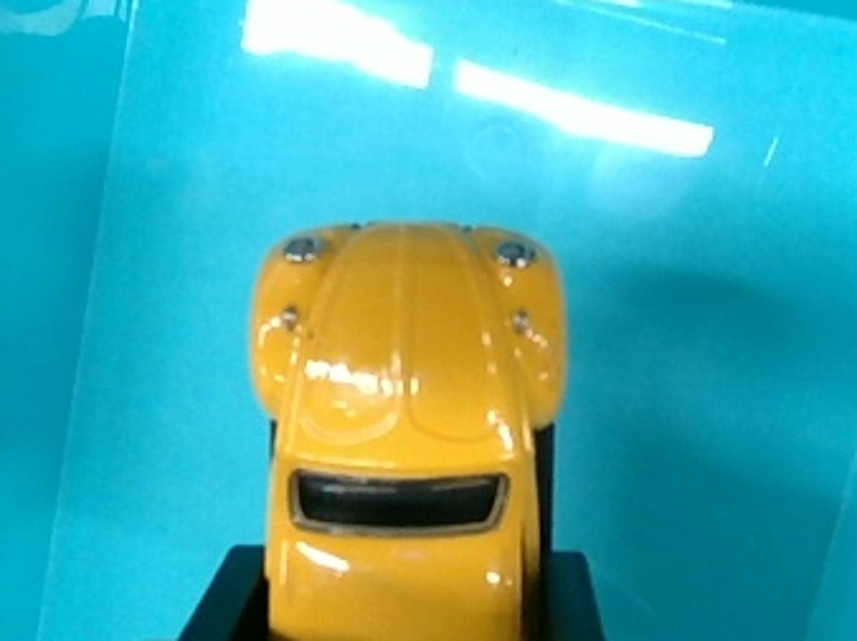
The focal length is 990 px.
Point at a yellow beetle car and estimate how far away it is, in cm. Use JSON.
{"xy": [404, 340], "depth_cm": 14.2}
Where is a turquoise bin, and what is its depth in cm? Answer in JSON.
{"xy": [845, 105], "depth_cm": 24.7}
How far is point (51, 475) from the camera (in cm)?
29.8
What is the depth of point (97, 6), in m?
0.27
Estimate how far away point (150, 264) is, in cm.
28.9
